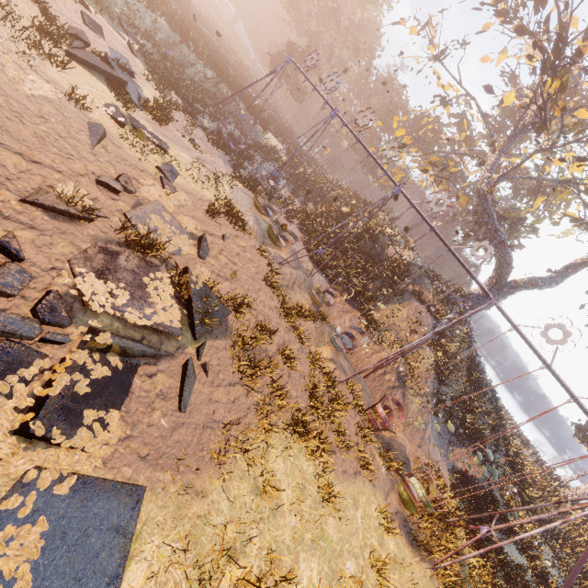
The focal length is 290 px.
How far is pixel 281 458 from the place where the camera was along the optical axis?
694 cm

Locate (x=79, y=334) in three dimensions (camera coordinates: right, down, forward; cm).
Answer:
(-371, 71, 508)

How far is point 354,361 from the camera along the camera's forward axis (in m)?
15.5

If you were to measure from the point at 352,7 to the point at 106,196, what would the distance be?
217 feet

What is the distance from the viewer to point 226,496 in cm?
528

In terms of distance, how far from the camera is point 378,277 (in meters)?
20.0

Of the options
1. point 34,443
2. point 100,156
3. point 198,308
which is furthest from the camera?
point 100,156

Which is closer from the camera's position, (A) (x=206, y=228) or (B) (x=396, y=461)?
(A) (x=206, y=228)

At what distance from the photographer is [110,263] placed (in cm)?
636

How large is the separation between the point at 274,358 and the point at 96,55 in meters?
13.8

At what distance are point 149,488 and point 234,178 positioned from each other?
1507 centimetres

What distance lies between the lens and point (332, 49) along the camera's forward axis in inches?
1735

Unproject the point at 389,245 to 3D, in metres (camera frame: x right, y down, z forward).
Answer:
(6.72, -3.41, 20.78)

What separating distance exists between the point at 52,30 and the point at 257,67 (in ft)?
246

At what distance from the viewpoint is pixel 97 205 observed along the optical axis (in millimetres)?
7188

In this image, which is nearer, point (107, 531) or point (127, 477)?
point (107, 531)

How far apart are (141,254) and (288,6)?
192ft

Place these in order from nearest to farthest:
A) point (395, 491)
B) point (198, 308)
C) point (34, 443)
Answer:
point (34, 443) → point (198, 308) → point (395, 491)

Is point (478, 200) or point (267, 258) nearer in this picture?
point (267, 258)

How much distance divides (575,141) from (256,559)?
74.3 ft

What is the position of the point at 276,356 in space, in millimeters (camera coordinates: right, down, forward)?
(-562, 1973, 9219)

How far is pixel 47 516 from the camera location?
3543mm

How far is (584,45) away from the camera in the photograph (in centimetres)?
1742
